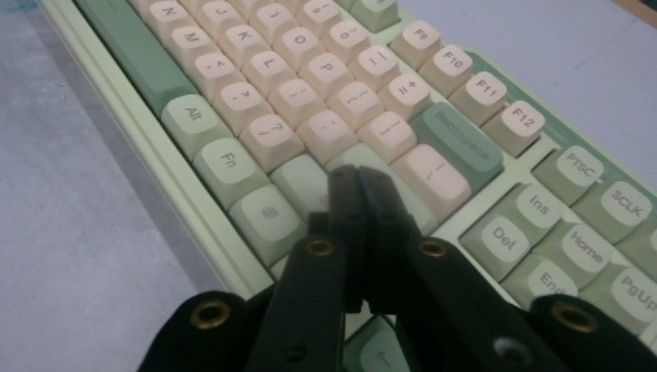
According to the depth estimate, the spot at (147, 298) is 11 cm from the camera.
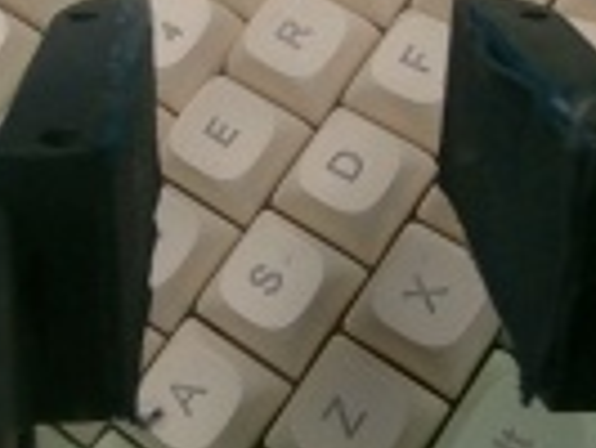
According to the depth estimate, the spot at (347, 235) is 13 cm from the camera.
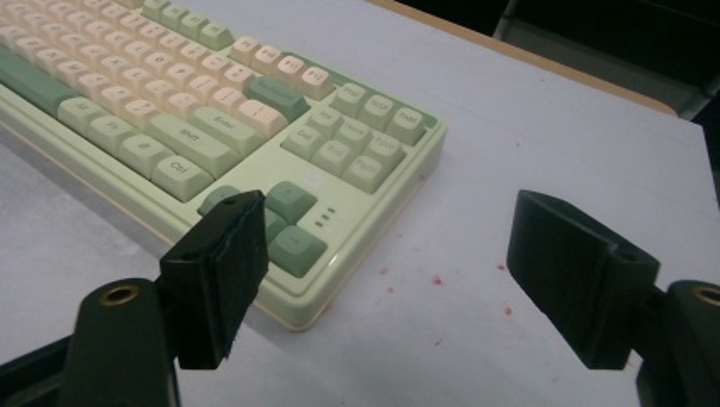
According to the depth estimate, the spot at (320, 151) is 19 cm from the camera.
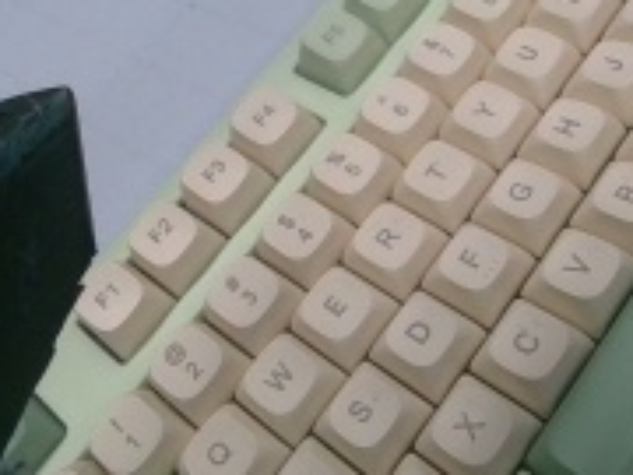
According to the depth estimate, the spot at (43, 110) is 10 cm from the camera.
